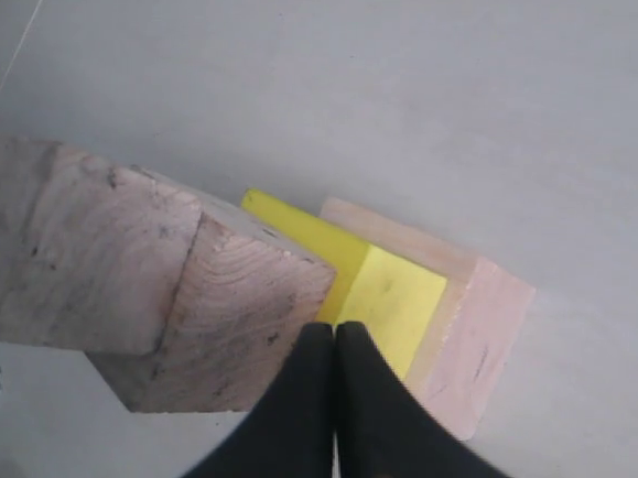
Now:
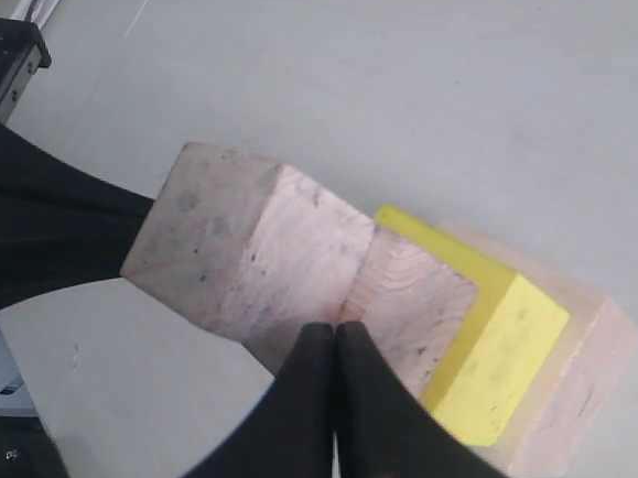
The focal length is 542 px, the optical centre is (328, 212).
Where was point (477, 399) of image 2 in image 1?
hidden
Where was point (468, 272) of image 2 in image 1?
[326, 251]
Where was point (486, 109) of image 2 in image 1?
[379, 79]
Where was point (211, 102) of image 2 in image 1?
[112, 97]
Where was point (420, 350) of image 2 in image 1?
[271, 338]
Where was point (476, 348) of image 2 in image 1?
hidden
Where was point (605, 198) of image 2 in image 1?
[494, 157]
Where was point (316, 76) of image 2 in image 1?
[214, 59]
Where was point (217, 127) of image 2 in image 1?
[121, 122]
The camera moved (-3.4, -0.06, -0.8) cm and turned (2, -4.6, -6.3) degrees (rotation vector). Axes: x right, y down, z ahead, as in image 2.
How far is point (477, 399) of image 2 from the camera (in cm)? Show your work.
Same point in image 1: hidden, so can't triangulate
Depth ~ 18.2 cm
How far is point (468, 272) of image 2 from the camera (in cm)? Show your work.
Same point in image 1: (326, 251)
Lens distortion: small
Without the rotation = (326, 251) rotated by (-2, 4.6, 6.3) degrees = (364, 272)
Parallax in x = 364 - 468 = -104 px
Pixels from centre = 364 - 328 = 36 px
Depth = (focal length * move right - pixels from centre * move ahead) / parallax = (542 * (-3.4) - 36 * (-0.8)) / (-104) = (-1842.8 - (-28.8)) / (-104) = -1814 / (-104) = 17.4 cm
